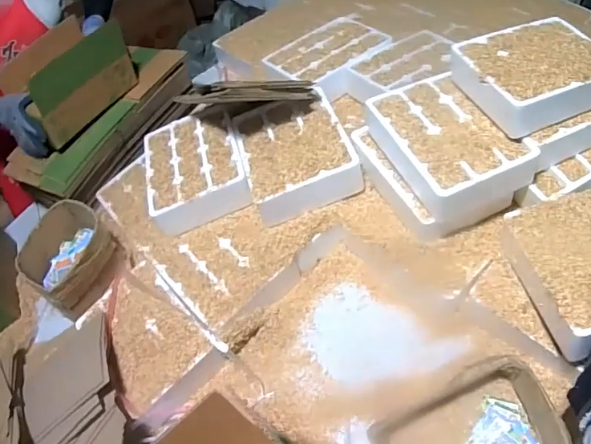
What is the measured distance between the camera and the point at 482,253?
29.14 inches

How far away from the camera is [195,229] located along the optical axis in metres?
0.903

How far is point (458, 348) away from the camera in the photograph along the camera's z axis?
715mm

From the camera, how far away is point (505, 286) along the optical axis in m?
0.692

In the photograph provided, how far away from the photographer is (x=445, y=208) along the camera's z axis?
680 millimetres

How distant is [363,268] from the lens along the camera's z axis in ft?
2.815

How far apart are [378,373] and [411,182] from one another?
11.86 inches

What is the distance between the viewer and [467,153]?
0.688 metres

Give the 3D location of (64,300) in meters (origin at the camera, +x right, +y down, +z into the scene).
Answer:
(-0.452, 0.134, 0.873)

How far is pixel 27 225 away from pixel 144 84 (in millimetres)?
483

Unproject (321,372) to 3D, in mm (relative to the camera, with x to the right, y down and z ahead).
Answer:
(38, 238, 760)

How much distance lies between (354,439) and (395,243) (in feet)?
1.025

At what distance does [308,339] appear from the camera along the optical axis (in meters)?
0.801

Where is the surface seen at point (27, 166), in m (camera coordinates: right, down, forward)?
(-0.656, -0.148, 1.065)

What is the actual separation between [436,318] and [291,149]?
0.374m

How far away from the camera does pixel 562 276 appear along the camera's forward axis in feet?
1.880

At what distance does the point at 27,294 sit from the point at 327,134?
0.763 meters

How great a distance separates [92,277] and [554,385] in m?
0.840
